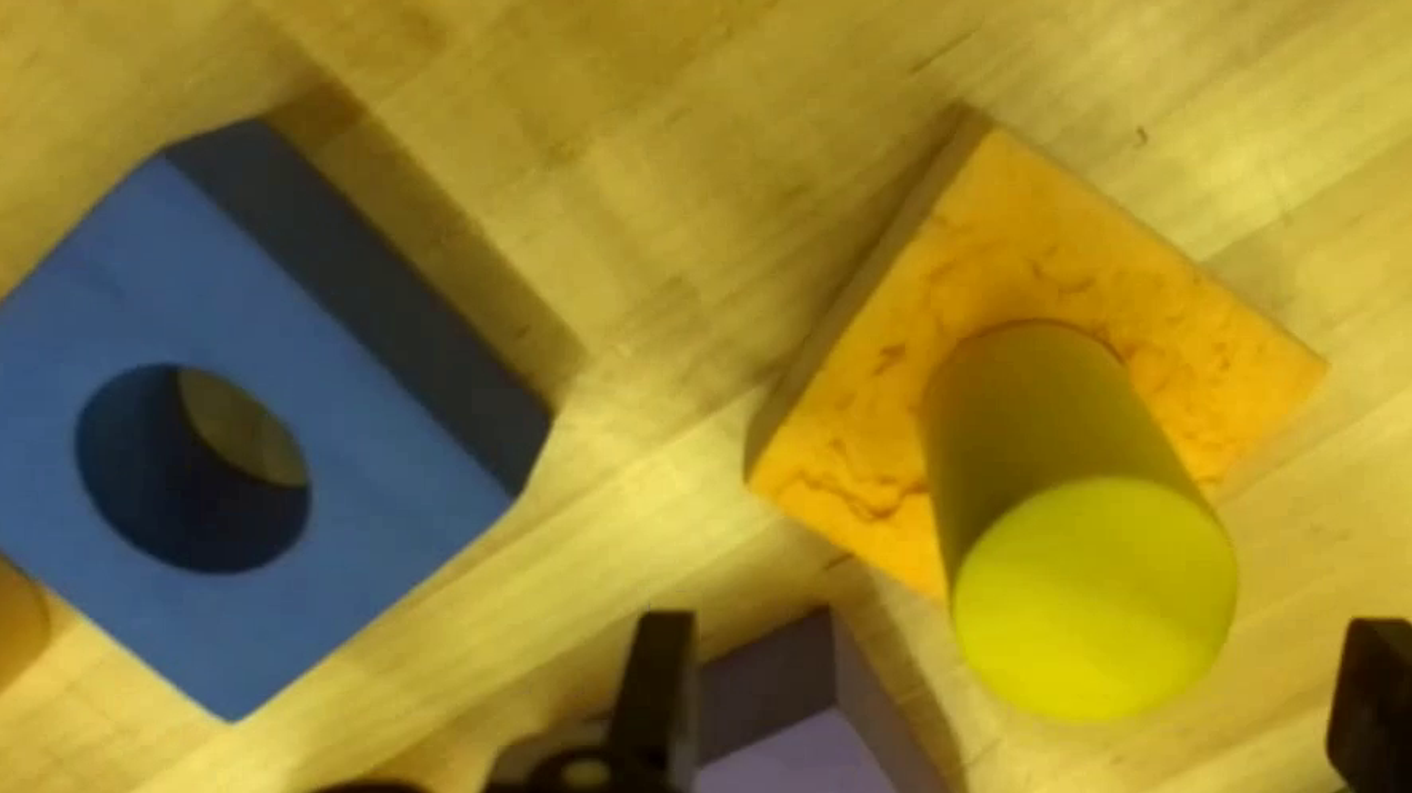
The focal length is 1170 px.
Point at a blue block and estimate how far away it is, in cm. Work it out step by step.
Position in the image: (380, 483)
Opposite edges: (64, 599), (401, 255)
Span in the image = √((401 - 64)² + (599 - 255)²) = 482 px
True span ≈ 8.2 cm
Depth = focal length · true span / span in the image = 1170 · 8.2 / 482 = 19.9 cm
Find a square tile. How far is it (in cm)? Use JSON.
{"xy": [1043, 244], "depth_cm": 18.9}
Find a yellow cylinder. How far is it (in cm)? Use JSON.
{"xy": [1094, 601], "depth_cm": 15.0}
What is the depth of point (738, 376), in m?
0.223
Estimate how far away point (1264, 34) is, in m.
0.194
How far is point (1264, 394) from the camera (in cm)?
20.1
